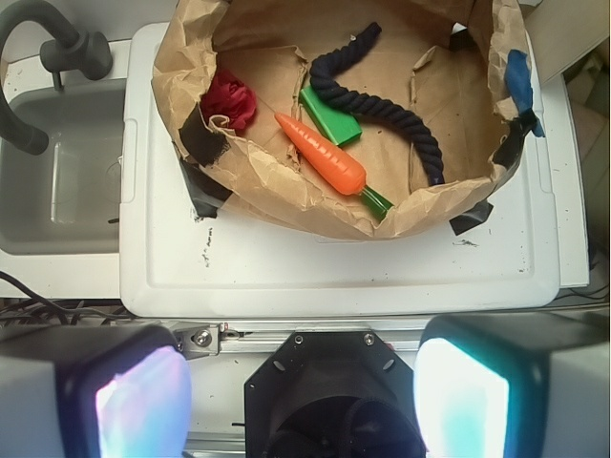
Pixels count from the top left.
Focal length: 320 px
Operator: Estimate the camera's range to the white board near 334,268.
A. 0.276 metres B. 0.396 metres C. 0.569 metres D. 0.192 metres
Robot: A. 0.276 metres
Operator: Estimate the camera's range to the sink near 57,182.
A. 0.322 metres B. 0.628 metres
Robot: A. 0.322 metres
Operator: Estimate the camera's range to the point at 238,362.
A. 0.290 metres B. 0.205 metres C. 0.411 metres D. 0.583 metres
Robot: A. 0.290 metres
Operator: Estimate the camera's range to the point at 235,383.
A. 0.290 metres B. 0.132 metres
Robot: A. 0.290 metres
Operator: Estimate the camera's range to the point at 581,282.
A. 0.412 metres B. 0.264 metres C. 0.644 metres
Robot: B. 0.264 metres
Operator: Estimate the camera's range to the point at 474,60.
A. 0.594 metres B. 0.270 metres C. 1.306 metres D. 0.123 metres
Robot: B. 0.270 metres
